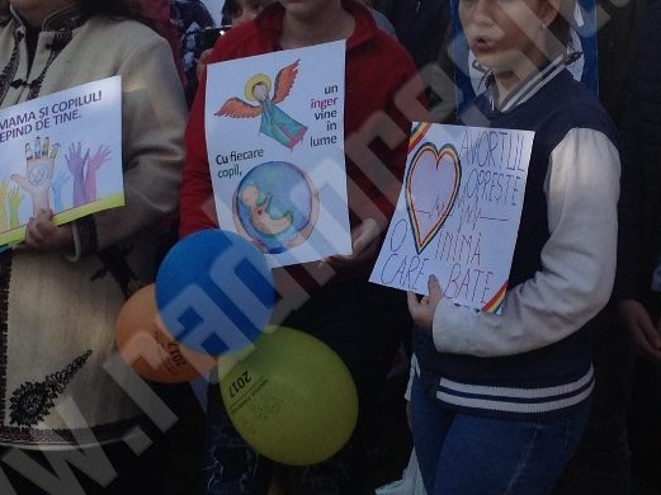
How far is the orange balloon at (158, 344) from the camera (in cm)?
338.5
